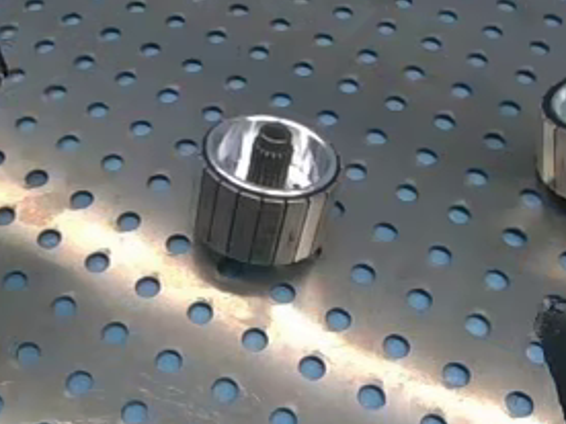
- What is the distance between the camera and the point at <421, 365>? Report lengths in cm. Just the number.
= 21.0
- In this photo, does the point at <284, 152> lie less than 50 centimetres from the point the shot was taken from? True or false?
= True
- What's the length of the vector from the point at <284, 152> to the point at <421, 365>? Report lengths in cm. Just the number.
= 6.4
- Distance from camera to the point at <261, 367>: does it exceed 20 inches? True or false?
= False
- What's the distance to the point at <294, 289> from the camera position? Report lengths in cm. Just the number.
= 22.1
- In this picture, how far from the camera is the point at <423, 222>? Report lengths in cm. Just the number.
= 23.8
